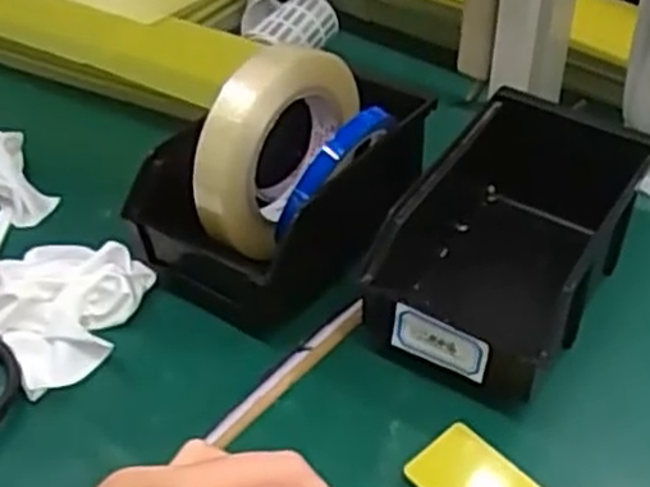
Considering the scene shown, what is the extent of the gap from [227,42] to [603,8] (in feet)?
0.95

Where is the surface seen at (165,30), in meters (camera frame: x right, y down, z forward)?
(-0.121, -0.165, 0.662)

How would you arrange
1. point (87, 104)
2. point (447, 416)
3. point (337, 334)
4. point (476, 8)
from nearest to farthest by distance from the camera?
point (447, 416) → point (337, 334) → point (476, 8) → point (87, 104)

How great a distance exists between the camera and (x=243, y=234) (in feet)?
1.55

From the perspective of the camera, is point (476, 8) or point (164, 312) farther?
point (476, 8)

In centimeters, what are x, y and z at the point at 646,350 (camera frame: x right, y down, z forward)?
(17.6, 5.9, 44.8)

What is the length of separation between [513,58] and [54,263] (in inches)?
12.23

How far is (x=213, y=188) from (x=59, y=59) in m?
0.26

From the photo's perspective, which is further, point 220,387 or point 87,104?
point 87,104

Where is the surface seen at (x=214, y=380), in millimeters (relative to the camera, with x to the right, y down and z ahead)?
(-55, 69, 443)

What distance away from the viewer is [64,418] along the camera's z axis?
428mm

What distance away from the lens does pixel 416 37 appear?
2.320ft

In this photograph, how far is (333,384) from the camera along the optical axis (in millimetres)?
434

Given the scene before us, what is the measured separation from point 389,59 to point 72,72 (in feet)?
0.80

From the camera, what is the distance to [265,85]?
0.43 meters

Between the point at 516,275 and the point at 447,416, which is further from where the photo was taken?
the point at 516,275

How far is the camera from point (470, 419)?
1.339ft

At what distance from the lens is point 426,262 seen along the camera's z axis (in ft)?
1.64

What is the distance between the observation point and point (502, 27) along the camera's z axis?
52.9 centimetres

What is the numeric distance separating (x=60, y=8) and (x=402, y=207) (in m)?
0.40

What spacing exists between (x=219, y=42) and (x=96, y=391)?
0.987ft

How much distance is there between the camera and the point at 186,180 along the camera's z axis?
0.46 metres

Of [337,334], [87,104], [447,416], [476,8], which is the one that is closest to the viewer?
[447,416]
